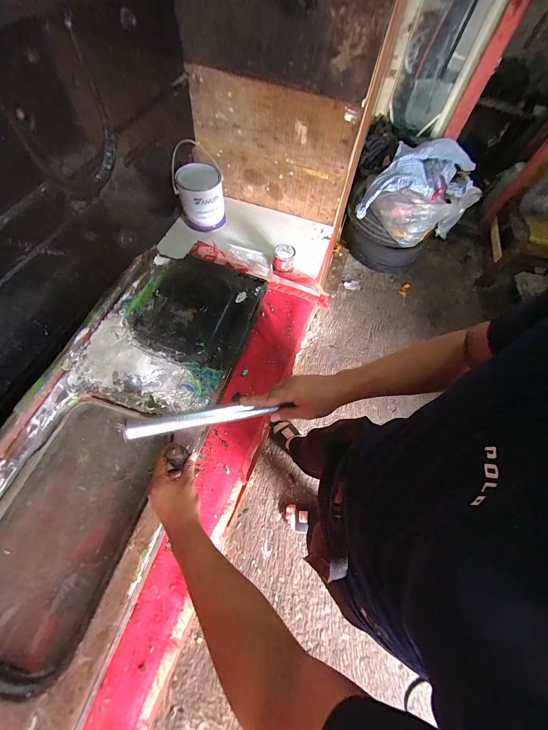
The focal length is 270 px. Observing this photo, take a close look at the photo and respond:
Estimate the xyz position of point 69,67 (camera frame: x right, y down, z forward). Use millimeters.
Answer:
(-382, -556, 502)

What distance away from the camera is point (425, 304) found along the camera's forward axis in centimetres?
172.6

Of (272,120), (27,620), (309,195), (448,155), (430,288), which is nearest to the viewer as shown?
(27,620)

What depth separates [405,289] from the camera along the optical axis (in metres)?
1.753

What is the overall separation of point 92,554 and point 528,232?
2353 mm

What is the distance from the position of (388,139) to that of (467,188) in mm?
506

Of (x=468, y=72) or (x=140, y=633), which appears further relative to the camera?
(x=468, y=72)

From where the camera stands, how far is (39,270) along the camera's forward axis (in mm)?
575

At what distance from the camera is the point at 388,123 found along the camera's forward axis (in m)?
1.581

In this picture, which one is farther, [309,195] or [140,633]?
[309,195]

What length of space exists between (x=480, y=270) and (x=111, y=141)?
83.15 inches

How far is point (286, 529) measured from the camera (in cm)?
116.1

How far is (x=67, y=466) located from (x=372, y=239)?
1809 mm

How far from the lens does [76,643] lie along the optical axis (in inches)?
17.17

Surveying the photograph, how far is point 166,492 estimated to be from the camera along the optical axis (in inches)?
16.10

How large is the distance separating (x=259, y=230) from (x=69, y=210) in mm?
575

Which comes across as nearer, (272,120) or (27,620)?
(27,620)

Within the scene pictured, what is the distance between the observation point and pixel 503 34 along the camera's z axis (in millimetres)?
1280

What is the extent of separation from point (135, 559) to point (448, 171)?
200.1 cm

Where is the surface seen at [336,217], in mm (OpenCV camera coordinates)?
(232, -545, 995)

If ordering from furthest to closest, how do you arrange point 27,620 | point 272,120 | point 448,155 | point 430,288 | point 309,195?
point 430,288
point 448,155
point 309,195
point 272,120
point 27,620

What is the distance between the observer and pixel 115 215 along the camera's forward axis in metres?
0.715

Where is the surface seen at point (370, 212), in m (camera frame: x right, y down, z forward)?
(0.549, -0.869, 1.529)
